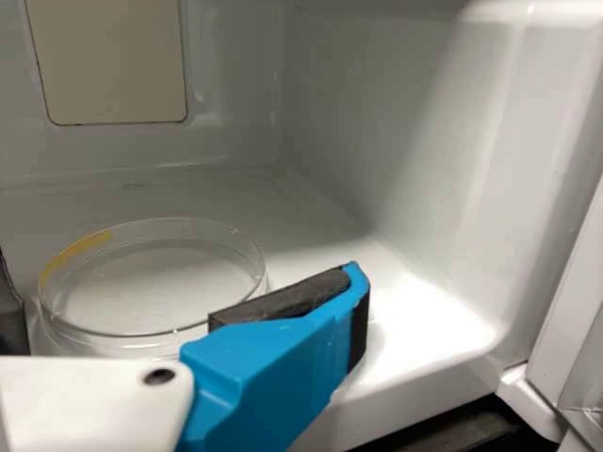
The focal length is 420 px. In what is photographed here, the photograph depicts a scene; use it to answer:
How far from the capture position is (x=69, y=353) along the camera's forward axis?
0.167 metres

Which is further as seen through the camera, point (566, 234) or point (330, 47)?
point (330, 47)

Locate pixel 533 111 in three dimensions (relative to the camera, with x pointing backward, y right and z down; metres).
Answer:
(-0.152, 0.084, -0.040)

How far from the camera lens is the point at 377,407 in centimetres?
16.8

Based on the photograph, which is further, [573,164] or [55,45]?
[55,45]

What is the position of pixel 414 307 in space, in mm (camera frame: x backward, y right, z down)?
(-207, 56, 41)

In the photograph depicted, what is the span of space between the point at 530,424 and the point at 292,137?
27.7cm

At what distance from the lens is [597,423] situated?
0.152 meters

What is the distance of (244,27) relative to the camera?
0.362m

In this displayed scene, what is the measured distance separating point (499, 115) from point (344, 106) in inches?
5.41

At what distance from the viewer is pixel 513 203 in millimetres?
167

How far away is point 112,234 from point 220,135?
19.0 centimetres

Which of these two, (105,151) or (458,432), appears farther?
(105,151)

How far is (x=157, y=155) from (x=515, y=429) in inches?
12.94

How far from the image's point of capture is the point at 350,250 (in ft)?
0.842

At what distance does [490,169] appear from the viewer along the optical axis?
175mm

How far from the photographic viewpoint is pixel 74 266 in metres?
0.205
